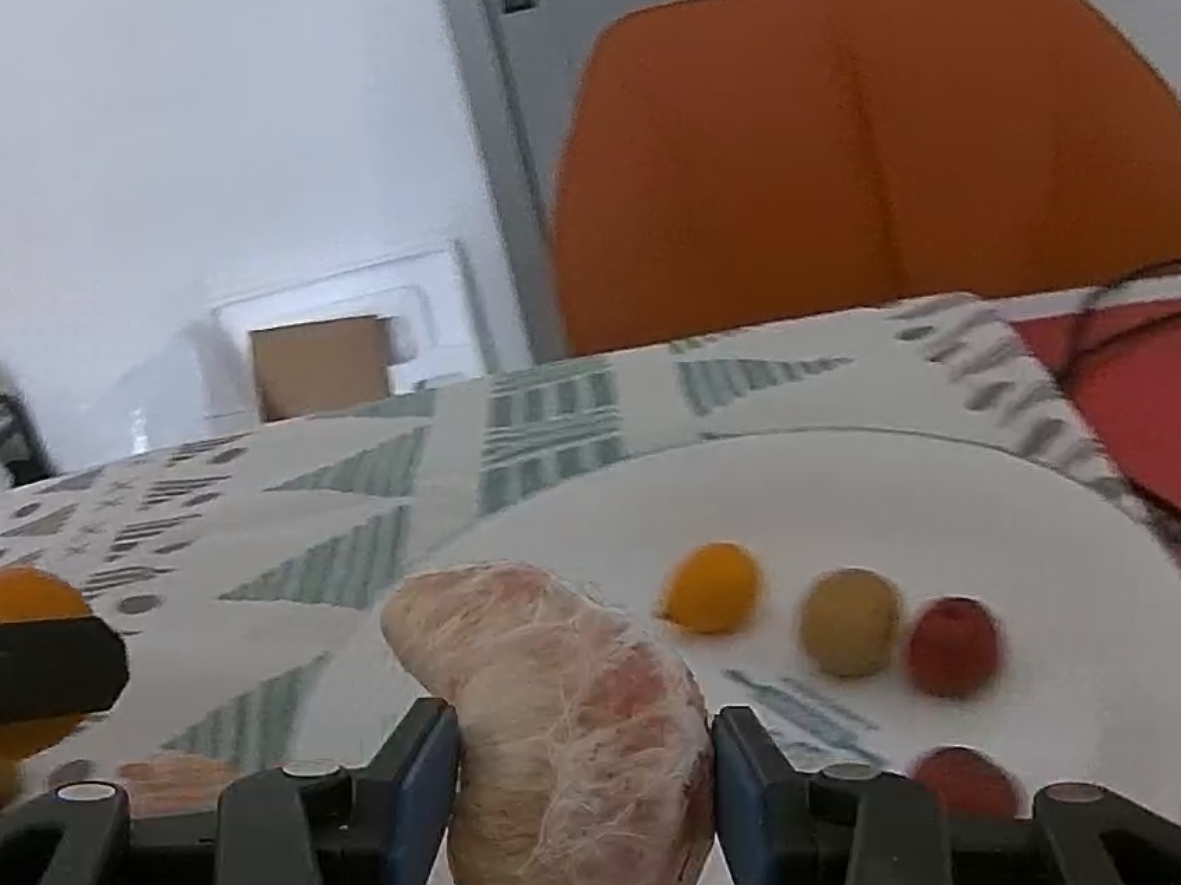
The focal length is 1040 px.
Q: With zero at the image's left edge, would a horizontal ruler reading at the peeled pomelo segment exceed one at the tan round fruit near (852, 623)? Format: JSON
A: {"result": "no"}
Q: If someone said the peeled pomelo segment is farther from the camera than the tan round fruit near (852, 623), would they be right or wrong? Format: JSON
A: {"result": "wrong"}
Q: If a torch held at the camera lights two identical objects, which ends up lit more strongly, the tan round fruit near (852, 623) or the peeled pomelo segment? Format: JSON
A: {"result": "the peeled pomelo segment"}
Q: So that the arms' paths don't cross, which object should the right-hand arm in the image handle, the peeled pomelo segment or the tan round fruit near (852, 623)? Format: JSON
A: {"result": "the tan round fruit"}
